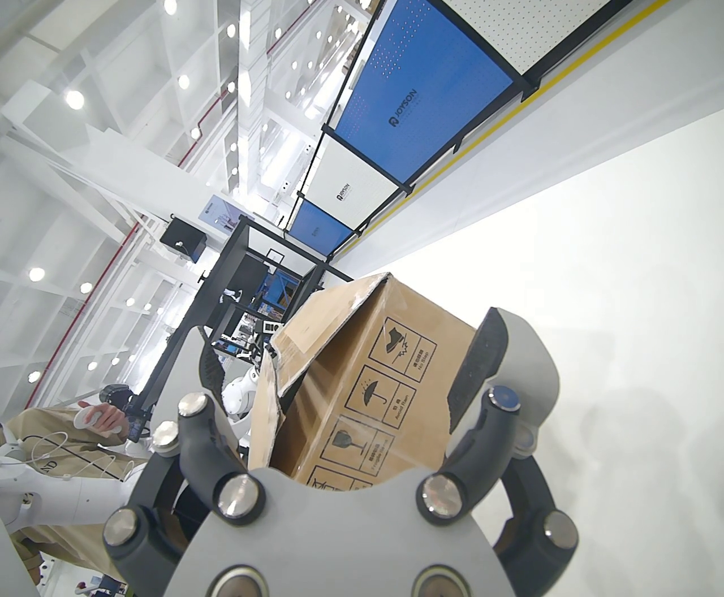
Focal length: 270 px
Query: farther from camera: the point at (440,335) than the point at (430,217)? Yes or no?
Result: No.
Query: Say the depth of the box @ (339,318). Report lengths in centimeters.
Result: 19.9 centimetres.
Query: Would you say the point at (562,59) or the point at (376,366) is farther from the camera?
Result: The point at (562,59).
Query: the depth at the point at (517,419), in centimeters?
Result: 7.0 centimetres.
